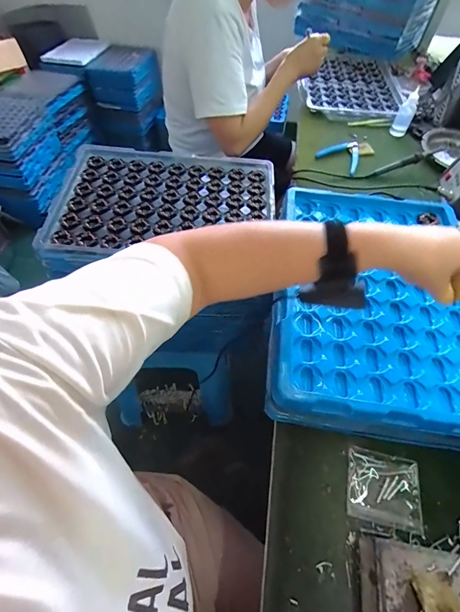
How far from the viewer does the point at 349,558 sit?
0.330 metres

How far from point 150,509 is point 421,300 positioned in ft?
1.359

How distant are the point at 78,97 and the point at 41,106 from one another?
29.6cm

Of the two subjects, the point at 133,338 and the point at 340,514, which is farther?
the point at 340,514

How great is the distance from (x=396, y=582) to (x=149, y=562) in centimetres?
21.4

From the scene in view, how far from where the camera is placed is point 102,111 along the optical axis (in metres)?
1.923

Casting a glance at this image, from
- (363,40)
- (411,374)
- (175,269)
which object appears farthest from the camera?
(363,40)

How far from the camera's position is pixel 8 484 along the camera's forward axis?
16.6 centimetres

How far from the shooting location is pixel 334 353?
403 millimetres

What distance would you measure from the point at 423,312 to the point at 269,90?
58.4cm

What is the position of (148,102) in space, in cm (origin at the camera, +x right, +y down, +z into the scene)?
(-47.5, -118.8, 190.4)

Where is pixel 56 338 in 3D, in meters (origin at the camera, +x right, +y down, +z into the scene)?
(-0.108, 0.020, 0.201)

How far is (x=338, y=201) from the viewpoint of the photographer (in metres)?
0.555

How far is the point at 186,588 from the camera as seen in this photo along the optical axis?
269 millimetres

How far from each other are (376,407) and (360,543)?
0.456 feet

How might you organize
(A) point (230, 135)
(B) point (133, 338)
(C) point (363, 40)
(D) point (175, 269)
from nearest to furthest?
(B) point (133, 338) < (D) point (175, 269) < (A) point (230, 135) < (C) point (363, 40)

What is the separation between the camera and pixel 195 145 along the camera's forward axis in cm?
87.9

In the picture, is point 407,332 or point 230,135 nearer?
point 407,332

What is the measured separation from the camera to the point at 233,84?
67.2cm

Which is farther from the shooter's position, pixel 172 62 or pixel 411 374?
pixel 172 62

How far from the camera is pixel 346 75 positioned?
3.128 ft

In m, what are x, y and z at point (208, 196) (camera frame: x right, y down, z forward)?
(-0.039, -0.196, 0.583)

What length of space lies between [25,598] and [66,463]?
0.062 metres
